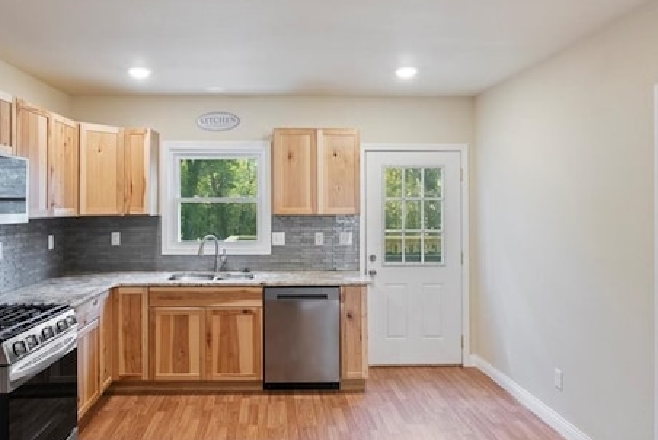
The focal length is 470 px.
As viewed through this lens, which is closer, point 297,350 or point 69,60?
point 69,60

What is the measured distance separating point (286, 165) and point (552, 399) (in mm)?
2584

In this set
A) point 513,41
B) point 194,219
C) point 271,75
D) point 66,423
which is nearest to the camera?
point 66,423

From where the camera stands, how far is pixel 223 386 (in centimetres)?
365

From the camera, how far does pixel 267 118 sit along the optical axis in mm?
4267

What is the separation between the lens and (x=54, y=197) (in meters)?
3.15

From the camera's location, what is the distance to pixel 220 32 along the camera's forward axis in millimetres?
2674

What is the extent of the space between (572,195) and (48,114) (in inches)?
137

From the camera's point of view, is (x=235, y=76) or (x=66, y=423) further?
(x=235, y=76)

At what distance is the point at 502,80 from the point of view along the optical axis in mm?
3919

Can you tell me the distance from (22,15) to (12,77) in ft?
3.46

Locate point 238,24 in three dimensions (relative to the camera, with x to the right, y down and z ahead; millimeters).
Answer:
(-507, -1079, 2559)

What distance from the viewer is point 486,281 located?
4.26 metres

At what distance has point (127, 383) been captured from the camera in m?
3.57

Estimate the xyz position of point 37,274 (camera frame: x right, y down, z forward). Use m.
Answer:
(-2.28, 0.43, 3.47)

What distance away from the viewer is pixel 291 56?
3.13m

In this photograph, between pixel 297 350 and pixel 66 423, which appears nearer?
pixel 66 423

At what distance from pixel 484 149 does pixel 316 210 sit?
161 centimetres

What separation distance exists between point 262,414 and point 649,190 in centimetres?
266

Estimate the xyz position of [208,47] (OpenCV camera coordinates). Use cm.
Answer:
(-76, -109, 291)

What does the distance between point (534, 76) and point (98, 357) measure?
12.0 feet

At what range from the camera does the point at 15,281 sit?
3170 mm

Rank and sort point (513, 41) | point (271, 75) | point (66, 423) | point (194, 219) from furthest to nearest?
point (194, 219)
point (271, 75)
point (513, 41)
point (66, 423)
